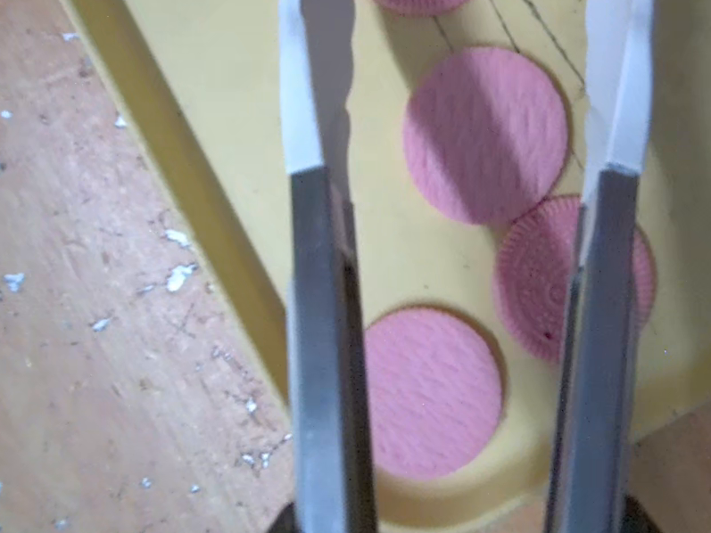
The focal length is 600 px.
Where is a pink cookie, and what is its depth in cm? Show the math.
Pixel: (484, 115)
Endpoints: (402, 135), (567, 135)
Span in the image = 567 − 402 = 165 px
Physical span ≈ 4.3 cm
Depth = focal length × physical span / span in the image = 600 × 4.3 / 165 = 15.6 cm
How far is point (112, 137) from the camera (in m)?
0.159
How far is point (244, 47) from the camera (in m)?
0.156
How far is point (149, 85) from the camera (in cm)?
15.4
